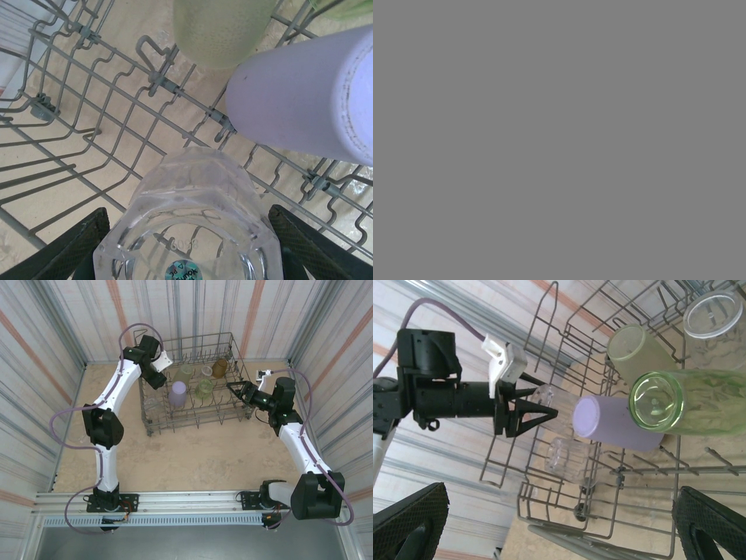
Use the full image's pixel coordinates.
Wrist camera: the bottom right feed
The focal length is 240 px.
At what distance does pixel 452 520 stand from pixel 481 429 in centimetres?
31.0

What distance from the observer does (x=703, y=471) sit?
0.306 meters

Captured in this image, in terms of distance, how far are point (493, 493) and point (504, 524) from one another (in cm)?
12.2

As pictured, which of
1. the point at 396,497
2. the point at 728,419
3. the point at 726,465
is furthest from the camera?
the point at 396,497

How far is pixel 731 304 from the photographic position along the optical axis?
0.249 metres

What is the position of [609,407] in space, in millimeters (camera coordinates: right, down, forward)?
(68, -16, 321)

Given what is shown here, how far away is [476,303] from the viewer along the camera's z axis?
0.787 m

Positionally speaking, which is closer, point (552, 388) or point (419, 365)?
point (419, 365)

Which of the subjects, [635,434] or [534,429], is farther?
[534,429]

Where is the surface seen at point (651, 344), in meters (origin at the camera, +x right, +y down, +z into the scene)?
(0.123, -0.101, 0.317)

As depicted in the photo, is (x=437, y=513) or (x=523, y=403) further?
(x=523, y=403)

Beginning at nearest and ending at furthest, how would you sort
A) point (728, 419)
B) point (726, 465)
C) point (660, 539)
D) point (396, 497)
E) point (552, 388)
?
point (728, 419), point (726, 465), point (660, 539), point (552, 388), point (396, 497)

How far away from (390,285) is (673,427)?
2.957 feet

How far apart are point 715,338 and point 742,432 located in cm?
12.4

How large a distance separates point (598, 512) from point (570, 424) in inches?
7.50

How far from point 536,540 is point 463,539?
1.050 feet

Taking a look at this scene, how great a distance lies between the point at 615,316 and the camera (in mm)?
629

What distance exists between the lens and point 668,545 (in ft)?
1.082

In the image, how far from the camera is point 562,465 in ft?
1.433

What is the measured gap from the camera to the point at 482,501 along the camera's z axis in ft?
2.719

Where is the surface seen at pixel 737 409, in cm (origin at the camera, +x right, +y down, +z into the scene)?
(18.9, -1.1, 25.2)

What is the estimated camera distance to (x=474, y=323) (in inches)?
32.48

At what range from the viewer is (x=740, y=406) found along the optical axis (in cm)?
25.2
